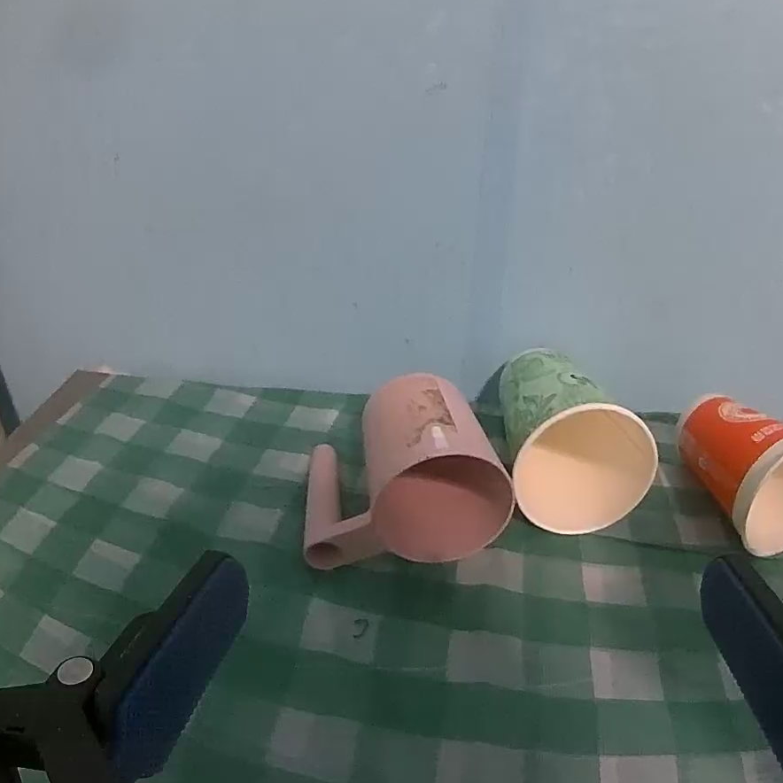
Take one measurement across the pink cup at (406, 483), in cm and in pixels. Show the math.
Actual size ≈ 10.7 cm
Edge pixels: (399, 376), (411, 560)
Apparent size = √((411 − 399)² + (560 − 376)²) = 184 px
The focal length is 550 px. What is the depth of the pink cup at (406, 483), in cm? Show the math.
Distance = focal length × actual size ÷ apparent size = 550 × 10.7 ÷ 184 = 32.0 cm
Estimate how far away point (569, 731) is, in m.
0.203
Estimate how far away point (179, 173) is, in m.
0.343
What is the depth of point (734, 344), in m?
0.427
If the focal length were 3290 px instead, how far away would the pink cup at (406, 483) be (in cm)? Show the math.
Distance = focal length × actual size ÷ apparent size = 3290 × 10.7 ÷ 184 = 191.3 cm
